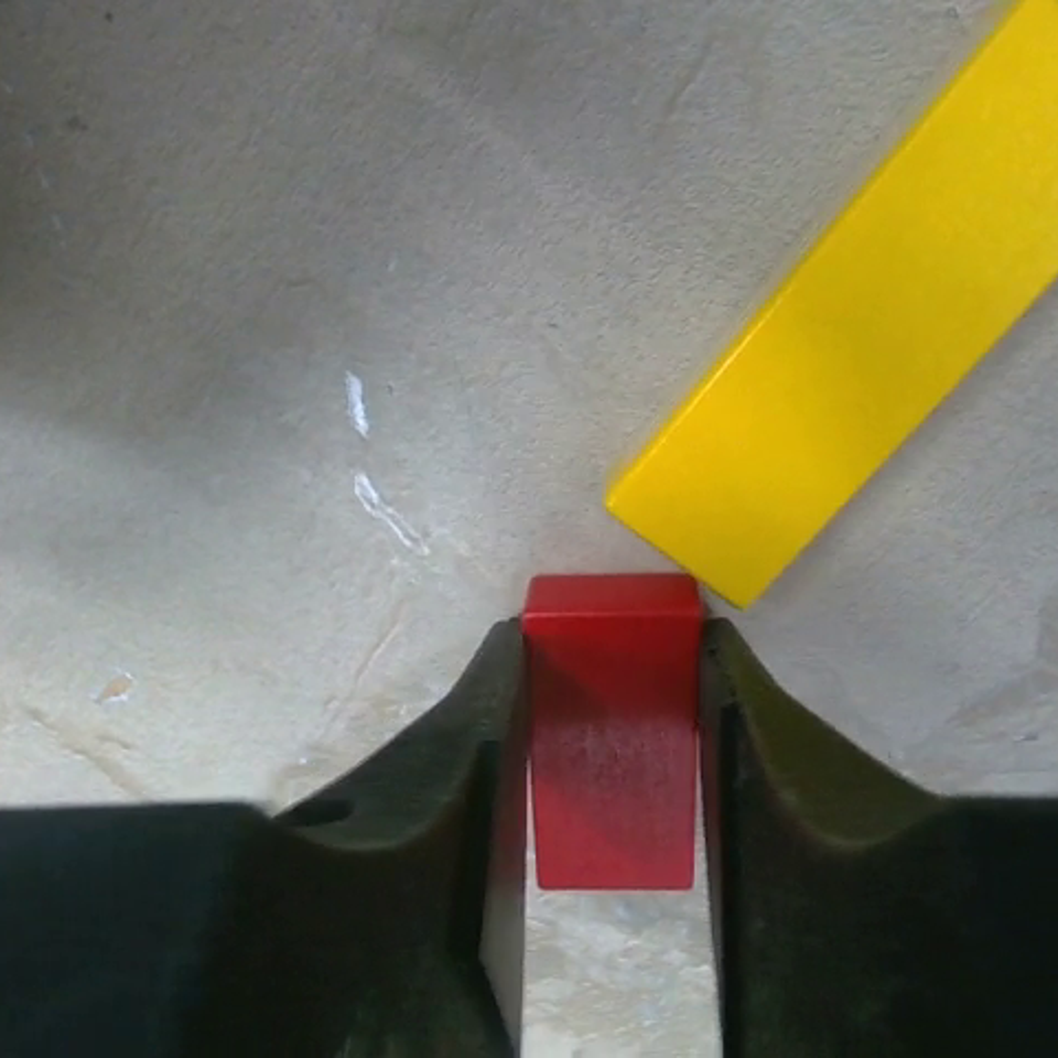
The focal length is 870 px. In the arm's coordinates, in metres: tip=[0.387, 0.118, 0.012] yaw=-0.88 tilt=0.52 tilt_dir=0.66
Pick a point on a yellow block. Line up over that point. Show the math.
Yellow block: at (1039, 142)
Where the gripper would land: (614, 632)
Error right in the picture: about 0.058 m
Error up in the picture: about 0.077 m
Picture right, in the arm's axes = (cos(yaw), sin(yaw)) = (cos(-0.88), sin(-0.88)) = (0.637, -0.771)
Picture up, in the arm's axes = (-sin(yaw), cos(yaw)) = (0.771, 0.637)
Move = error right * picture right + error up * picture up = 0.058 * (0.637, -0.771) + 0.077 * (0.771, 0.637) = (0.096, 0.004) m
Target = tip + move = (0.387, 0.118) + (0.096, 0.004) = (0.483, 0.122) m
Distance to move = sqrt(0.096^2 + 0.004^2) = 0.096 m
Lined up to begin with (within 0.02 m)? 0.096 >= 0.02, so no
